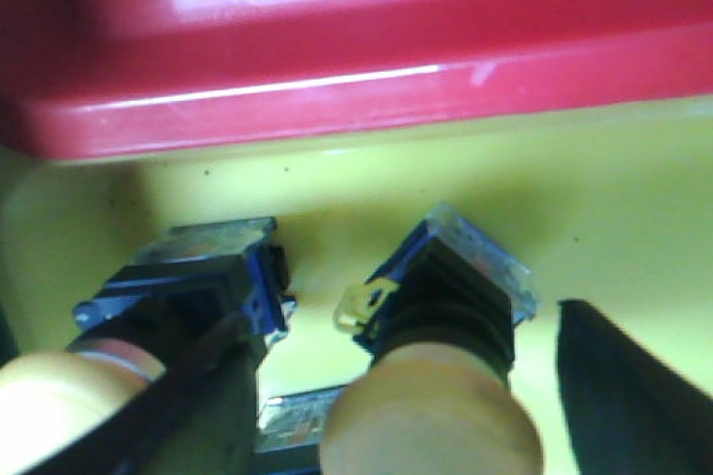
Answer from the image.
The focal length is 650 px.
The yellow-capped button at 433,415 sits 1.3 cm from the gripper's fingertips.
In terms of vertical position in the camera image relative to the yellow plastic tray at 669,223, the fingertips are further down.
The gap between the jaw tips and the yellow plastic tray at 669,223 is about 8.6 cm.
